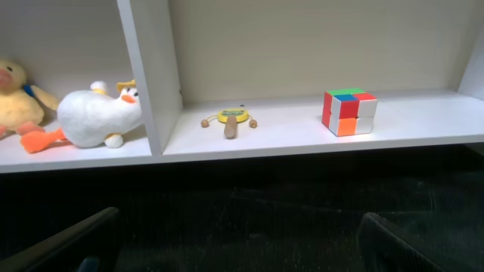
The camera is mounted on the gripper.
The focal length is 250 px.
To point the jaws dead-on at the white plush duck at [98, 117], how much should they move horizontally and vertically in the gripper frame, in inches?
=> 7.1 inches to the left / 1.9 inches down
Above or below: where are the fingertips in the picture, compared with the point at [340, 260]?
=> Above
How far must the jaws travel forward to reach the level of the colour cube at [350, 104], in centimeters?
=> Approx. 22.6 centimeters
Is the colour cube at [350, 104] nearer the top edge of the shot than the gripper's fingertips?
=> Yes
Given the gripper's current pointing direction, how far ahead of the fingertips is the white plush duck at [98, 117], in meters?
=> Approx. 0.206 meters
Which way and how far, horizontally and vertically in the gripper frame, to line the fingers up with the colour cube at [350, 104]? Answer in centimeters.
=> 13.5 centimeters to the right / 3.7 centimeters down
